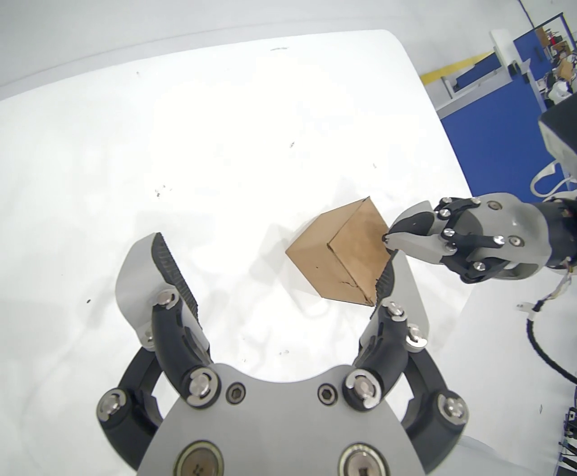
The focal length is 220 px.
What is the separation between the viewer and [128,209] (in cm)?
19.6

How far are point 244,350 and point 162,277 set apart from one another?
18.3cm

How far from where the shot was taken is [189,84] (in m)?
0.233

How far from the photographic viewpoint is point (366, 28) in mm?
1603

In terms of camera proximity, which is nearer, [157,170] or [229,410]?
[229,410]

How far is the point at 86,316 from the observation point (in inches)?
6.81

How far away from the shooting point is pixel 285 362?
0.819 ft

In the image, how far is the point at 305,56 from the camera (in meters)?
0.316

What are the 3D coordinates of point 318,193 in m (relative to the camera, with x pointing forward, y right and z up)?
(0.298, 0.051, 0.069)

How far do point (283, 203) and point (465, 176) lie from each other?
1081mm

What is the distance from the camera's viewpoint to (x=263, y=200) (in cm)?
26.0

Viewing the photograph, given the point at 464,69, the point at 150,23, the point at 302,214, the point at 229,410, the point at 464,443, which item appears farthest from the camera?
the point at 464,69

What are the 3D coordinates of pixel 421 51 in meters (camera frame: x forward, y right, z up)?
(1.972, 1.390, 1.910)

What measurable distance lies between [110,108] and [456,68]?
11.643 feet

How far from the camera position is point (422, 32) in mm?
2042

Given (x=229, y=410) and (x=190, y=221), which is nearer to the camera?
(x=229, y=410)

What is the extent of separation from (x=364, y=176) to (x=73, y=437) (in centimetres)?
45.2

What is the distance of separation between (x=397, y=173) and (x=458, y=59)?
138.93 inches

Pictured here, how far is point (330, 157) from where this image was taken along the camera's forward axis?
317 millimetres

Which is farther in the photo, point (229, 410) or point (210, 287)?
point (210, 287)

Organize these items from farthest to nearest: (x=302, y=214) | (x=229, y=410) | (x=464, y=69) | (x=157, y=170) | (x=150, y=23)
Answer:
1. (x=464, y=69)
2. (x=150, y=23)
3. (x=302, y=214)
4. (x=157, y=170)
5. (x=229, y=410)

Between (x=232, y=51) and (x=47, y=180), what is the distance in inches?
9.96

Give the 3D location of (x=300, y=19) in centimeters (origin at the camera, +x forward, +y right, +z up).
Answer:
(128.7, 12.4, 143.0)
